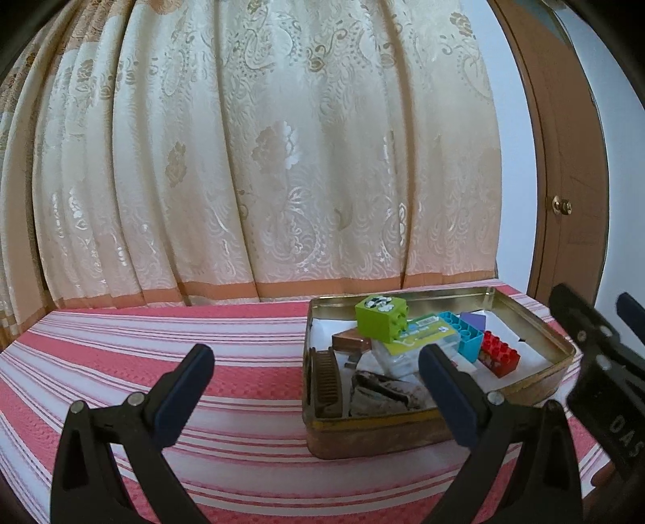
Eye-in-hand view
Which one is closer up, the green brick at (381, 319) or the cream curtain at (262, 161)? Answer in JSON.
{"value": "green brick"}
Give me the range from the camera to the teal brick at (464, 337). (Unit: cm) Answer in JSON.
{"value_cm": 21.8}
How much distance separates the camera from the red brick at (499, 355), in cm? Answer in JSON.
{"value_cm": 20.5}
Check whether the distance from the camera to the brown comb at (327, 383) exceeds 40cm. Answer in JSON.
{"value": false}
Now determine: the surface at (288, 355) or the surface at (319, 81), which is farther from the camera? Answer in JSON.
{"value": "surface at (319, 81)"}
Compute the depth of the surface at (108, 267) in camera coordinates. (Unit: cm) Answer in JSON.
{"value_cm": 38.1}
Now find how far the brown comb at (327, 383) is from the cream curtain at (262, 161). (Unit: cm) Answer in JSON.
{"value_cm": 33.6}
